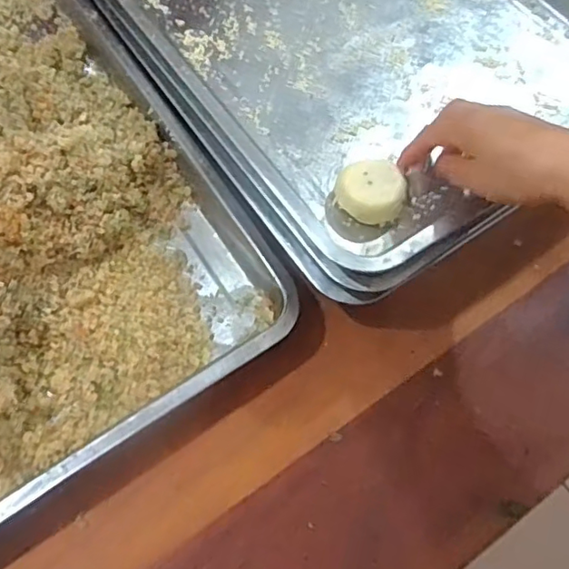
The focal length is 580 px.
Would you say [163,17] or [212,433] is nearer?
[212,433]

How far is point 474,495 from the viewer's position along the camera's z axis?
460mm

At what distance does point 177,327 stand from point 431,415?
0.214 metres

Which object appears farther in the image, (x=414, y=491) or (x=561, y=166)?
(x=414, y=491)

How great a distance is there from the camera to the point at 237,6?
56.2cm

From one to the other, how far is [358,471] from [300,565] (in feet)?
0.248

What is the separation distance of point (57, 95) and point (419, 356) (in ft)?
1.307

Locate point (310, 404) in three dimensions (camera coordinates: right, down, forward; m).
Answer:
(0.020, 0.092, 0.486)

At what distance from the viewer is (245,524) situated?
18.05 inches

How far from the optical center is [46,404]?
468 millimetres

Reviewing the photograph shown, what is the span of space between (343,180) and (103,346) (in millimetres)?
233

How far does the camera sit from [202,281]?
0.513 m

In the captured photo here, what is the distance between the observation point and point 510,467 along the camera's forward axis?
470 millimetres

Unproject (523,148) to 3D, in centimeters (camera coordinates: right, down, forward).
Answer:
(15.0, -8.8, 36.8)

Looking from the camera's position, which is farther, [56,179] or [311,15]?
[311,15]

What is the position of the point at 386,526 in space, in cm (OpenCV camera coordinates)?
(7.1, 16.9, 45.2)

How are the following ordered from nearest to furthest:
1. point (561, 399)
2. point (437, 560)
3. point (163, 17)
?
point (437, 560)
point (561, 399)
point (163, 17)

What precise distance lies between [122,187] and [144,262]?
0.070m

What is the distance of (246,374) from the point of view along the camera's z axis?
1.614 feet

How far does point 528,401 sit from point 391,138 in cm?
24.2

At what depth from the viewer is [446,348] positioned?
1.638 ft

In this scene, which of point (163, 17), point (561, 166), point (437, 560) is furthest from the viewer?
point (163, 17)

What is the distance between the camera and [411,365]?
49.3cm
